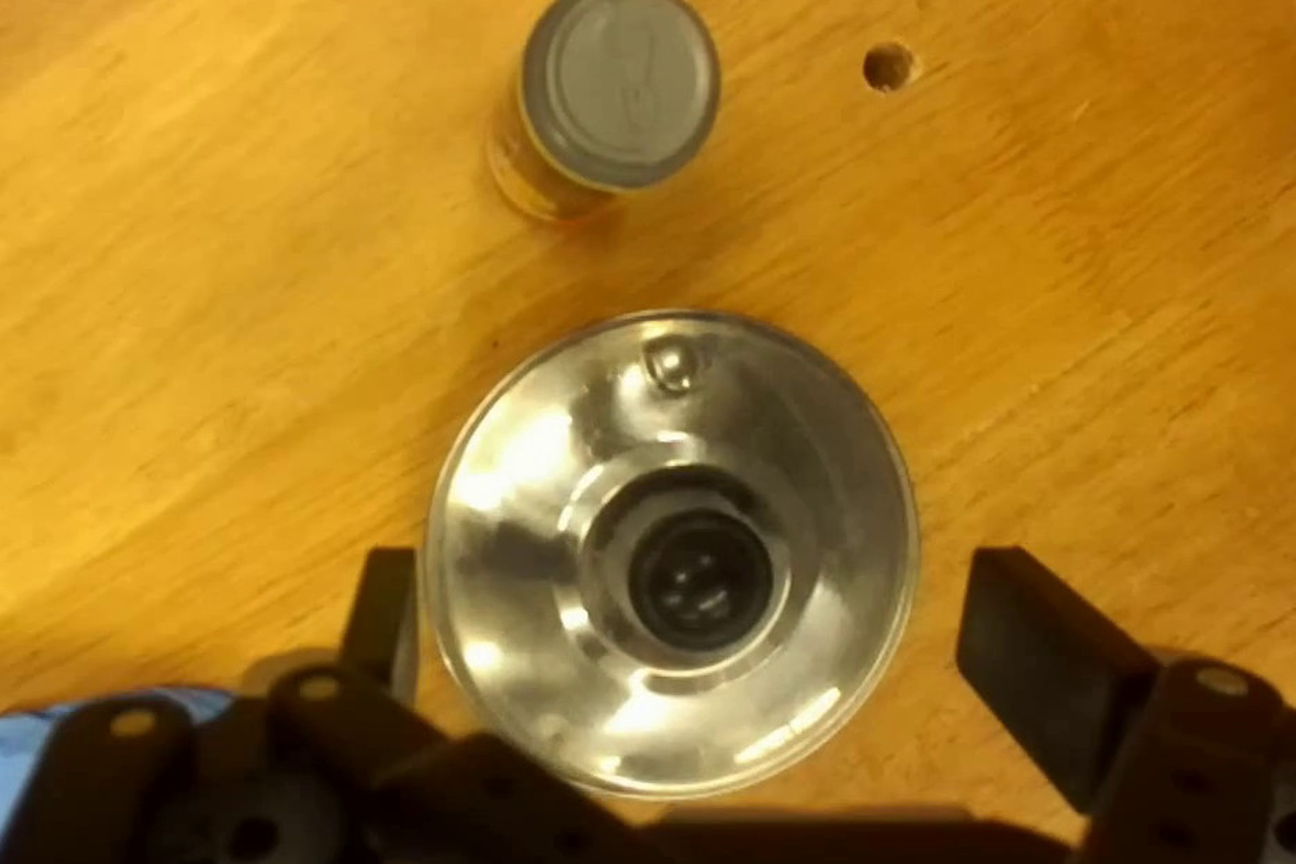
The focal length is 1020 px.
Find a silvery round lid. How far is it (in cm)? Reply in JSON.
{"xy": [670, 565], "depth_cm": 17.7}
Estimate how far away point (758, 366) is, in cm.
19.0
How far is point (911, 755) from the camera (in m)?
0.21
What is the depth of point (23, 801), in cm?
9.5
